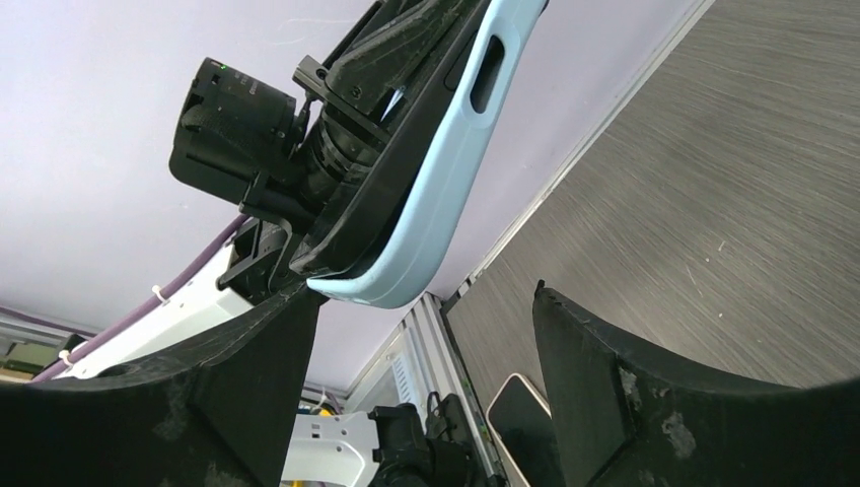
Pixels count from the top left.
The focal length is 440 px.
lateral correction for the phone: right
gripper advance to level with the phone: 9.1 centimeters
